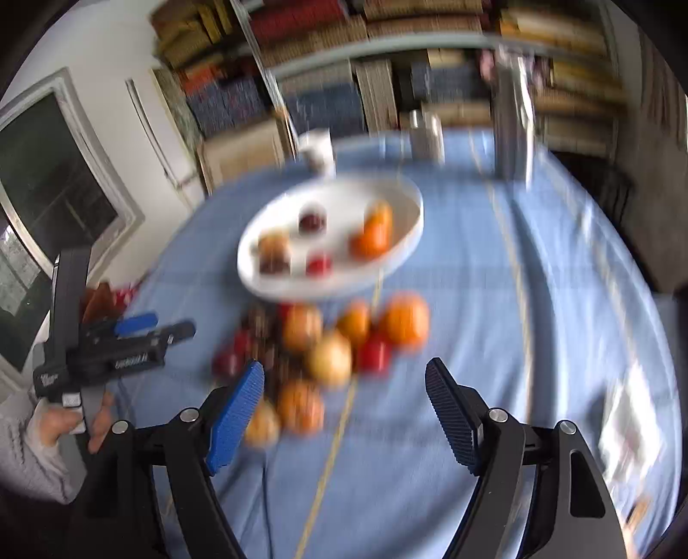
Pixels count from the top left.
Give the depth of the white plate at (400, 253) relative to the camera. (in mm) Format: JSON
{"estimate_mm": 261}
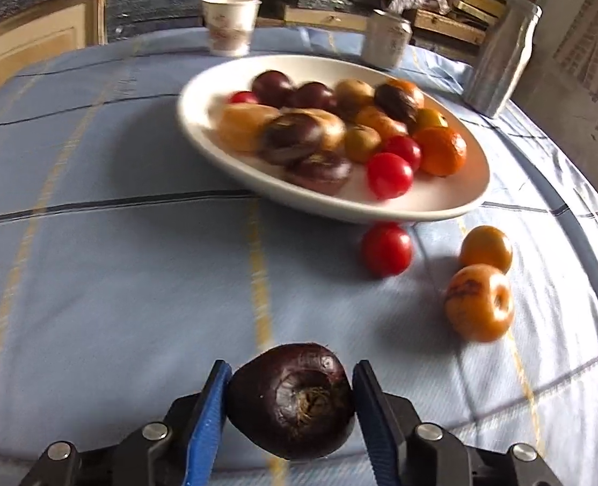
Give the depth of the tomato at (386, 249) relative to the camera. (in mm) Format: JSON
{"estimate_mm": 173}
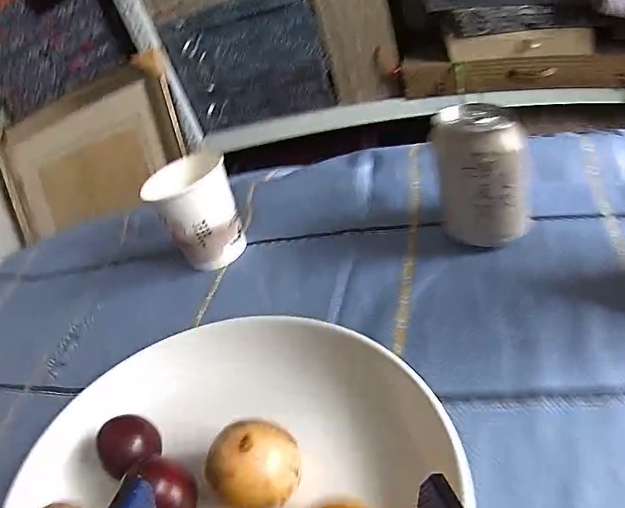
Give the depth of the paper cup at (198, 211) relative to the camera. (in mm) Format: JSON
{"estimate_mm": 381}
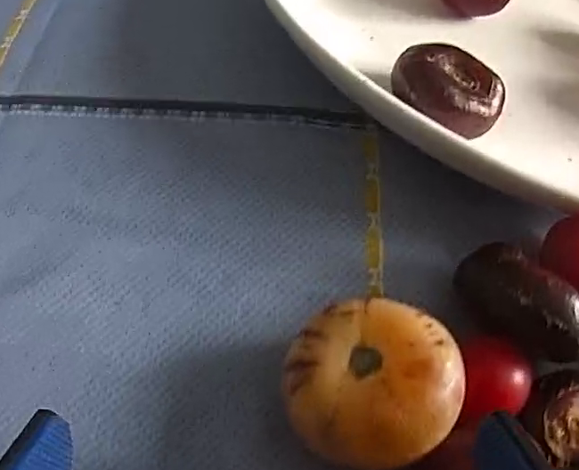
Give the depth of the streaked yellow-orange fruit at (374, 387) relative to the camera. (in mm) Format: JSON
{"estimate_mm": 124}
